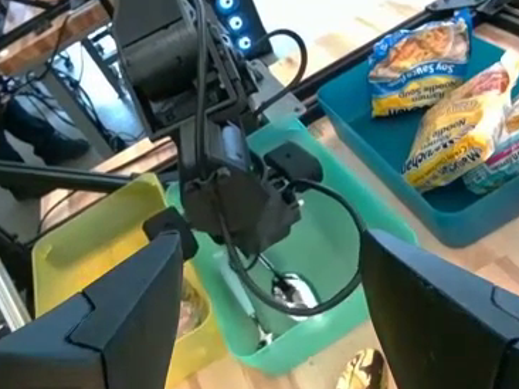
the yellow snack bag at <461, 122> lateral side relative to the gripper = right
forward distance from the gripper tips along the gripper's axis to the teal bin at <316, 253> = 33.9 cm
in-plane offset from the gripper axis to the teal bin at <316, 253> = right: 7.5 cm / down: 19.3 cm
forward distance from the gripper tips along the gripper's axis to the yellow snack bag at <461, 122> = 31.1 cm
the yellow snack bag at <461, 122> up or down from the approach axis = down
